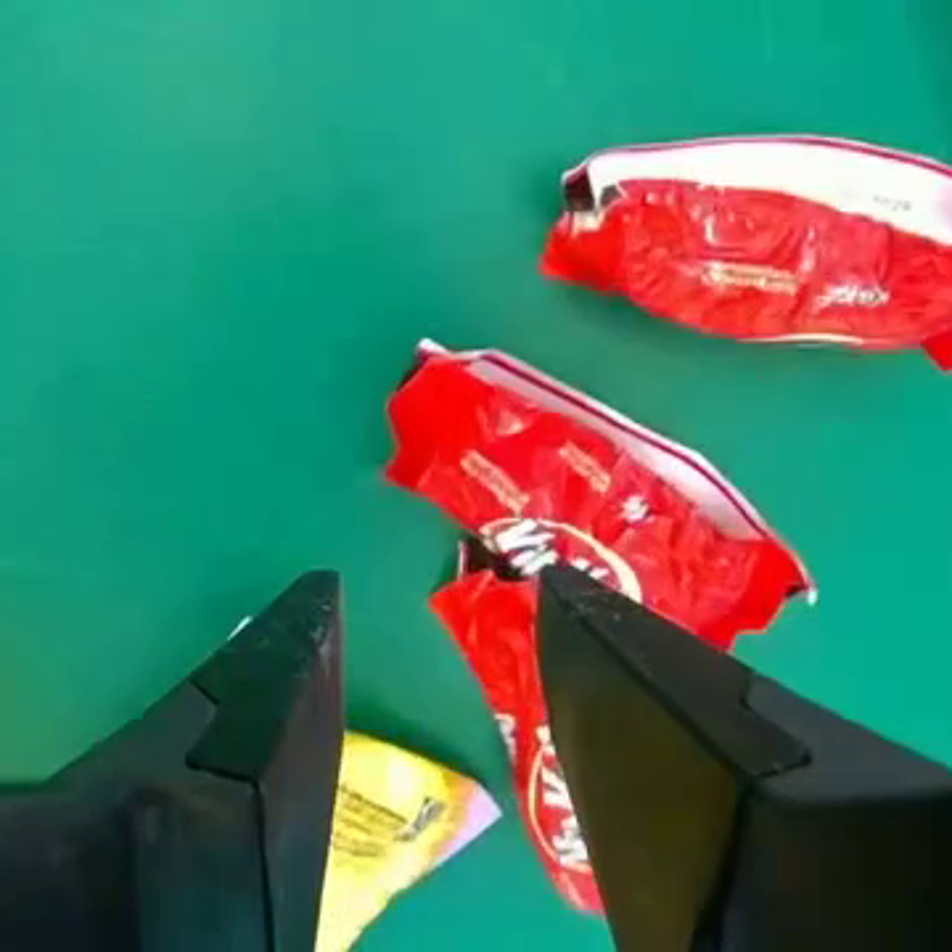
Imagine a barrier running down the left edge of the frame. Which would be nearer to it sideways, the red candy packet at column 768, row 236 or the yellow packet at column 416, row 810? Format: JSON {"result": "the yellow packet"}
To carry the yellow packet at column 416, row 810 over to the red candy packet at column 768, row 236, should the arm head toward the left side of the frame? Format: JSON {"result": "no"}
